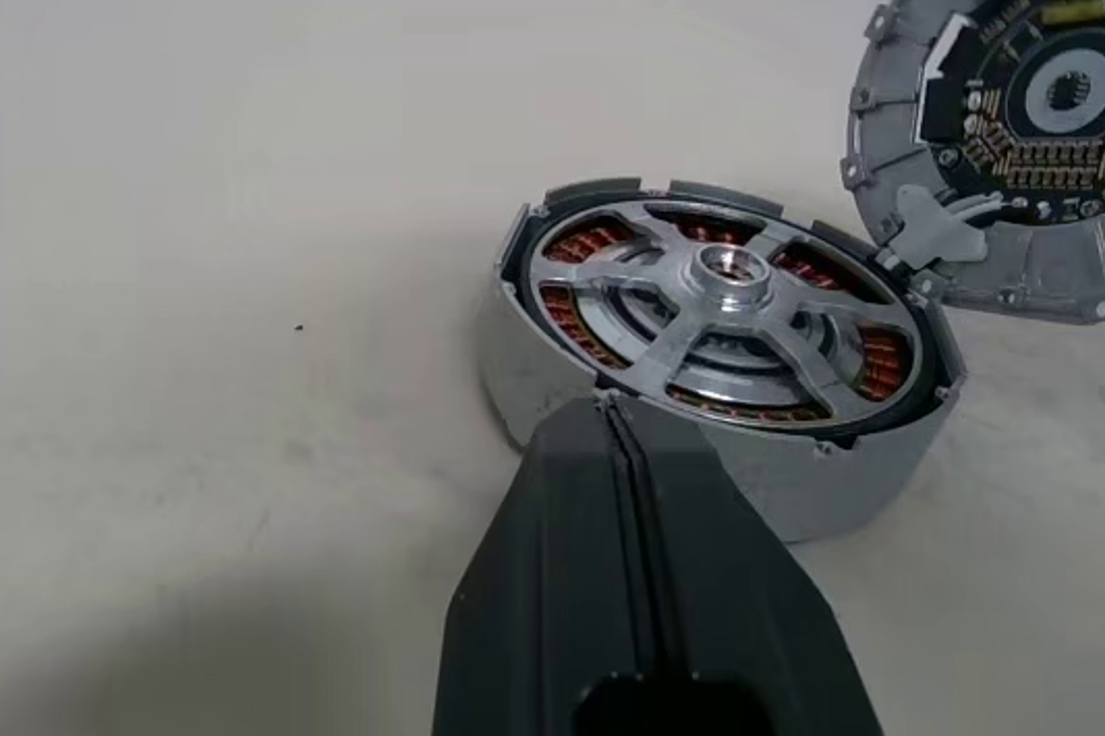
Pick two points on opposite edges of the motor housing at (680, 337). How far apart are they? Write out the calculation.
Physical span: about 8.6 cm
Opposite edges: (496, 274), (941, 428)
Span in the image = sqrt((941 - 496)^2 + (428 - 274)^2) = 471 px
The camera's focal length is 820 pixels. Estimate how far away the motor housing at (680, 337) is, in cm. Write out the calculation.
Depth = focal length * physical span / span in the image = 820 * 8.6 / 471 = 15.0 cm
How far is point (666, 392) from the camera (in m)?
0.139
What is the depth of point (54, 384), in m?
0.152
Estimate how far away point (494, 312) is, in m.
0.158
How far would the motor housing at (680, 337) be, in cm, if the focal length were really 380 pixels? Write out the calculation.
Depth = focal length * physical span / span in the image = 380 * 8.6 / 471 = 6.9 cm
